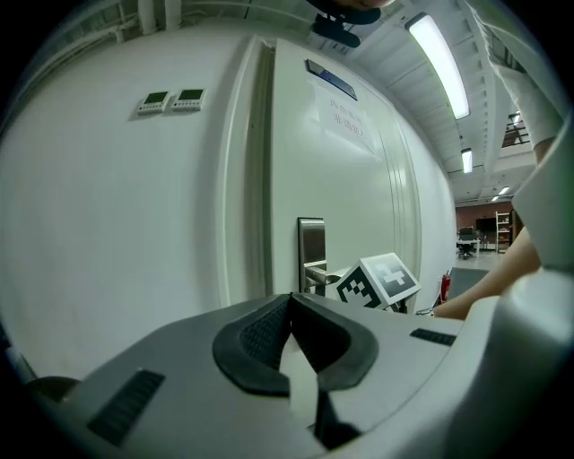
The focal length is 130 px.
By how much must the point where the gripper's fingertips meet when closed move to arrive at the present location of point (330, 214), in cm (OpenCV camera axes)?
(10.0, -8.7, 22.1)

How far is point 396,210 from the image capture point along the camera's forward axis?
1.812 ft

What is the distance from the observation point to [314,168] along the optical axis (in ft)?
1.034

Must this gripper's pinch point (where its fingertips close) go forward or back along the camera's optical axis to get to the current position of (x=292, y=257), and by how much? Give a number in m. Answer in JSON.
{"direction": "forward", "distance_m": 0.168}

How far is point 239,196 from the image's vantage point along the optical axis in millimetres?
290

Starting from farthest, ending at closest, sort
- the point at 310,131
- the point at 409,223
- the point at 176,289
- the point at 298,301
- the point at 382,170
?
1. the point at 409,223
2. the point at 382,170
3. the point at 310,131
4. the point at 176,289
5. the point at 298,301

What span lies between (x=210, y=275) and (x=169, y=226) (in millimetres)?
145

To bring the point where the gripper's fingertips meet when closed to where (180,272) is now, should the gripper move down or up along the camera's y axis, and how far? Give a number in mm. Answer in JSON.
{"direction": "down", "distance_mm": 45}

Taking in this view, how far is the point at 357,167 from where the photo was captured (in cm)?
40.1

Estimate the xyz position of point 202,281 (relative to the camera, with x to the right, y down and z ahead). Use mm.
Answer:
(-191, 119, 263)

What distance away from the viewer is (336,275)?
256 mm

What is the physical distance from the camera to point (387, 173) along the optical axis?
524 mm

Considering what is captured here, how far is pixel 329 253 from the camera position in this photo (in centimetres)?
32.5

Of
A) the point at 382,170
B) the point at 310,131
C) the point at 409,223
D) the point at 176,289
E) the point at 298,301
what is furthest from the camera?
the point at 409,223

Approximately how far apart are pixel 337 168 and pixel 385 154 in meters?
0.442

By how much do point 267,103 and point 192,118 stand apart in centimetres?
21.0

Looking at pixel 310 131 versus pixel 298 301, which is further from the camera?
pixel 310 131

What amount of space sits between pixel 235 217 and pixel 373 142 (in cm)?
64.5

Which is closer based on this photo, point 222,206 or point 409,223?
point 222,206

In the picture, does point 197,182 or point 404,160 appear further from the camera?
point 404,160

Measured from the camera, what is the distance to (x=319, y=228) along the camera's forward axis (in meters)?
0.302

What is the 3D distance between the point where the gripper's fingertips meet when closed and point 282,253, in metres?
0.160

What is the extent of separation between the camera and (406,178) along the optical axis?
0.678 metres

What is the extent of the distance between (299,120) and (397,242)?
2.153ft

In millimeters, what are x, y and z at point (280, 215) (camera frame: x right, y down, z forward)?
(-15, -25, 270)

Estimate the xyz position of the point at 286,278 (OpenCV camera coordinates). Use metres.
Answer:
(-0.002, 0.104, 0.270)

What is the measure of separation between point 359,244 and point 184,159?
1.739ft
